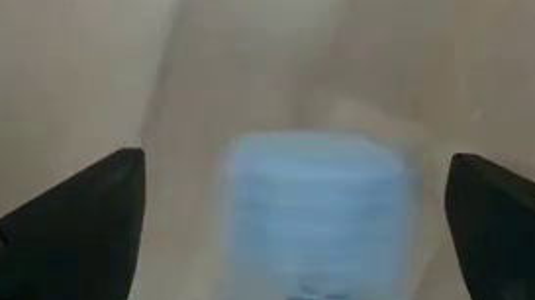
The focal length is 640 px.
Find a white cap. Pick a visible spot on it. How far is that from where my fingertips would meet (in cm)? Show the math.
Where the fingertips would meet: pixel (299, 183), depth ≈ 11.0 cm
White cap: pixel (320, 185), depth ≈ 11.8 cm
Ahead = object depth - fingertip depth = 11.8 - 11.0 = 0.8 cm
Right of the fingertips ≈ 0.5 cm
Down from the fingertips ≈ 0.2 cm
Straight-line distance = √(ahead² + right² + down²) = √(0.8² + 0.5² + 0.2²) = 1.0 cm
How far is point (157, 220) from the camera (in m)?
0.14
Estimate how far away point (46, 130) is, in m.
0.14
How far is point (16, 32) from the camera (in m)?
0.14
